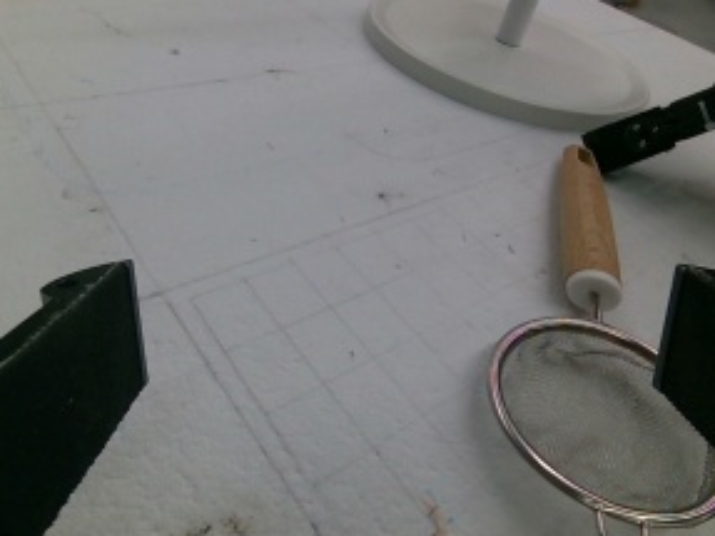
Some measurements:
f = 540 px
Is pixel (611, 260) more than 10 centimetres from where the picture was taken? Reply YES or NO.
YES

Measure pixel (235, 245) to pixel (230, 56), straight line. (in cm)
16.2 centimetres

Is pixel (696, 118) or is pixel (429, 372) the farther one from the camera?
Pixel (696, 118)

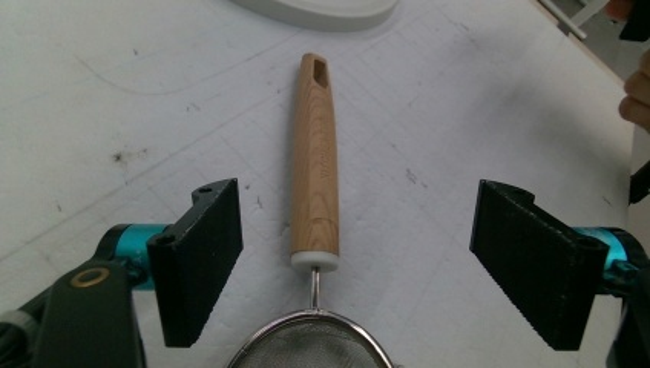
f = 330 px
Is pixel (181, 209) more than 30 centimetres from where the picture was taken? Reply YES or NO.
NO

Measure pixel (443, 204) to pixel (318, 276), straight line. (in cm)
10.0 centimetres

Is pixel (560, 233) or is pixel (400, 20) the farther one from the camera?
Pixel (400, 20)

